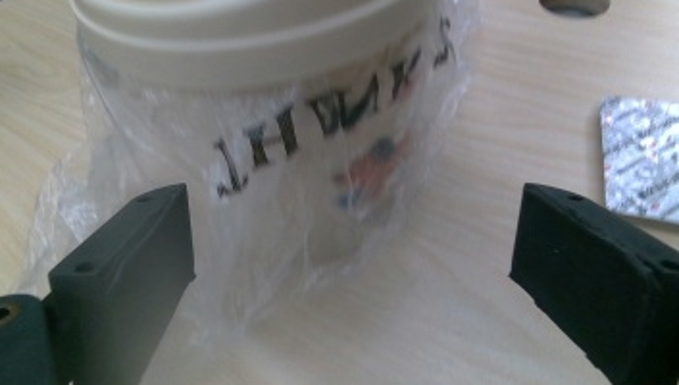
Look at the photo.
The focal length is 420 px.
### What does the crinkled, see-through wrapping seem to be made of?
Thin clear plastic

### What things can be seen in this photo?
Lidded container, clear plastic, shiny silver square, gripper jaws, table

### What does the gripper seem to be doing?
It seems to be approaching a tabletop with its jaws open, perhaps to pick something up.

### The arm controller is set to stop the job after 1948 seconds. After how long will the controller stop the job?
It will stop the job after 1948 seconds.

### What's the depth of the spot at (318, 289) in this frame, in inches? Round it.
8 in

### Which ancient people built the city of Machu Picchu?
Machu Picchu was built by the Inca.

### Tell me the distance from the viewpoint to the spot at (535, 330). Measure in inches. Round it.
8 in

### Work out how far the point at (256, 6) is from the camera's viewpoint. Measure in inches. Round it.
4 in

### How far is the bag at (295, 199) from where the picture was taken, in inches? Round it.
6 in

